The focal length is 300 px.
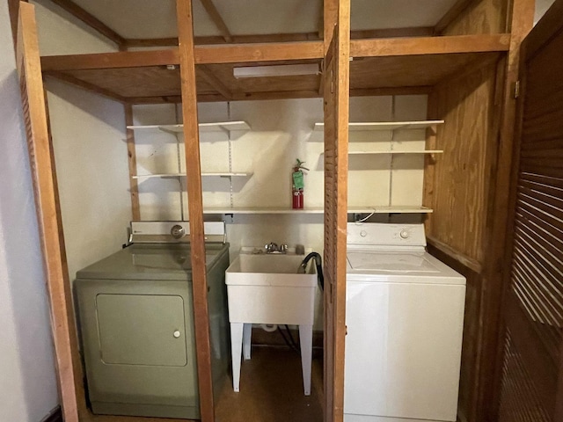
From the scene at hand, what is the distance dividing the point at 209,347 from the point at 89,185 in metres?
1.29

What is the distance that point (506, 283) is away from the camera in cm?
144

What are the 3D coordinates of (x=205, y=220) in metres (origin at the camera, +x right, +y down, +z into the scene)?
(-0.59, 0.07, 2.36)

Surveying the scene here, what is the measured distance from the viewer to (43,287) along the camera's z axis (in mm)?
1653

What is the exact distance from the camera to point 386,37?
6.80ft

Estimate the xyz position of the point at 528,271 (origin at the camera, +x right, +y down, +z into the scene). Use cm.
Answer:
(101, 25, 124)

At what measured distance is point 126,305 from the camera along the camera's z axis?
5.51 feet

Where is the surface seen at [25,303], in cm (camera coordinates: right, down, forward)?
(-132, 48, 155)

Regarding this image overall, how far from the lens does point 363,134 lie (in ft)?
7.28

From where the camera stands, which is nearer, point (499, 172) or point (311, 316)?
point (499, 172)

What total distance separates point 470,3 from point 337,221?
5.28 feet

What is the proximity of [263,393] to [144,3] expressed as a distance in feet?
8.21

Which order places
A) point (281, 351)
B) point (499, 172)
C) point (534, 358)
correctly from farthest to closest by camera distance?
point (281, 351)
point (499, 172)
point (534, 358)

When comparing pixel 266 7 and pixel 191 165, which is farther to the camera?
pixel 266 7

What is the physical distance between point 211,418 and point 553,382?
1.53 meters

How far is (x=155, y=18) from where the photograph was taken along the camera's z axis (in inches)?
73.7

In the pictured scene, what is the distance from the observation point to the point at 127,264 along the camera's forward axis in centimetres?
182

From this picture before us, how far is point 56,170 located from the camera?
171 centimetres

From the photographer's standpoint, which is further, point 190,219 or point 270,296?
point 270,296

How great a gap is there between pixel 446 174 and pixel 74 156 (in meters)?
2.32

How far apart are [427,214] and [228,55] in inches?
66.5

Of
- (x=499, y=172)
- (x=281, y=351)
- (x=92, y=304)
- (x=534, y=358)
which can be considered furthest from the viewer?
(x=281, y=351)

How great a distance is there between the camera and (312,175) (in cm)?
228
